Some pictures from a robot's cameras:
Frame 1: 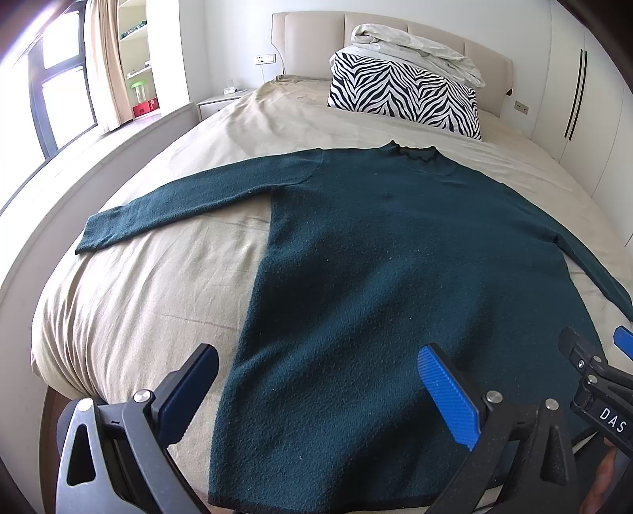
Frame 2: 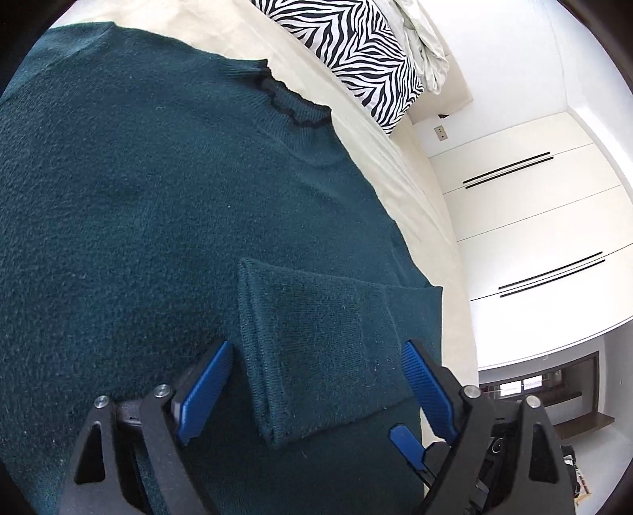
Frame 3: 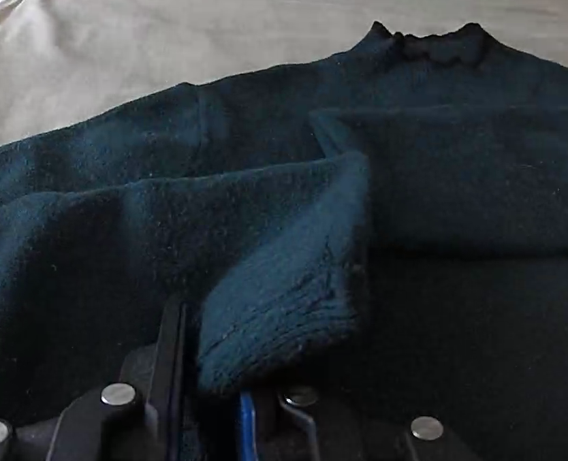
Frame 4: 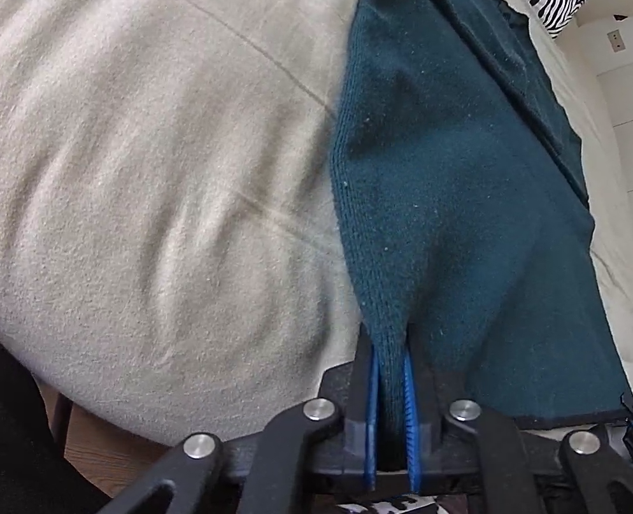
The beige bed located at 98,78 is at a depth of 105mm.
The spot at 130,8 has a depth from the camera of 111mm.
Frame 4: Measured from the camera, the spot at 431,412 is 81mm away.
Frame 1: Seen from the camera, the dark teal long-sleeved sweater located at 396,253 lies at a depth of 259mm.
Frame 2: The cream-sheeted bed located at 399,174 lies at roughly 510mm from the camera.
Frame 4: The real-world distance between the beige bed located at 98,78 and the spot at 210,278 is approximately 77mm.
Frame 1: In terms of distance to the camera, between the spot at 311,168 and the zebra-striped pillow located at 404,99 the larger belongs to the zebra-striped pillow located at 404,99.
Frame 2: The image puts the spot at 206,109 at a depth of 142mm.
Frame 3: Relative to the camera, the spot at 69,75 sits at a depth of 286mm.
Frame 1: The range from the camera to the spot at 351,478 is 128mm.
